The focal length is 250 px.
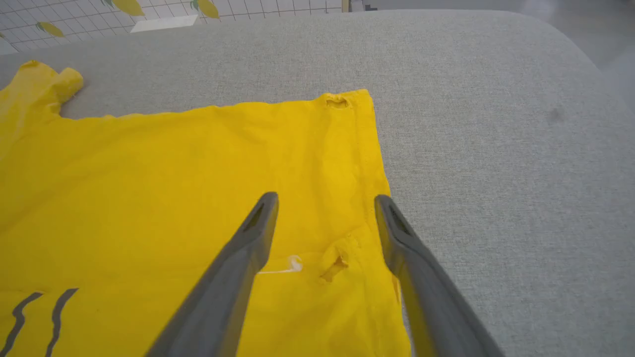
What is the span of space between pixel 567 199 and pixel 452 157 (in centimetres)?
8.9

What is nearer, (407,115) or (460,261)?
(460,261)

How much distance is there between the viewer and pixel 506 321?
0.482 ft

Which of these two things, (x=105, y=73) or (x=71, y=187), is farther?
(x=105, y=73)

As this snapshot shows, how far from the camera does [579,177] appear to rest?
0.615 feet

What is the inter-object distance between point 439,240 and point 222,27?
353mm

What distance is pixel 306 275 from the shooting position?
15.3cm

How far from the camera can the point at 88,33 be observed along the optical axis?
2.631 ft

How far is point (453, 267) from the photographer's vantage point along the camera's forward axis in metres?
0.160

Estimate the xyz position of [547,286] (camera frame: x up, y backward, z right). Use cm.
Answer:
(-7.1, -15.4, 14.9)

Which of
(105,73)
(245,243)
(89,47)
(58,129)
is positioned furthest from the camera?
(89,47)

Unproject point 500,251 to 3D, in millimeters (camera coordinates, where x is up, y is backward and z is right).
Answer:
(-50, -163, 123)

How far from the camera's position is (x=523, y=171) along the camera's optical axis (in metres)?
0.190

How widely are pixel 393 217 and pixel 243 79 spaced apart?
22.5 cm

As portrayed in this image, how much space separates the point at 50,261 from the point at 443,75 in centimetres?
36.8

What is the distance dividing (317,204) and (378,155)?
0.062m

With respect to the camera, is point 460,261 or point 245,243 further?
point 460,261

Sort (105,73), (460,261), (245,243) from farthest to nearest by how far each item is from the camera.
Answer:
(105,73) → (460,261) → (245,243)

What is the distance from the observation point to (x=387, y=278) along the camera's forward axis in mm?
146

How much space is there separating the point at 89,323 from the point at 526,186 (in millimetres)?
321

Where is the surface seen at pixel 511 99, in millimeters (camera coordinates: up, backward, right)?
(74, -225, 180)

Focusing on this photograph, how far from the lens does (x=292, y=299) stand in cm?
14.7

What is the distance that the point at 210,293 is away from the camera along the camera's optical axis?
0.204 ft
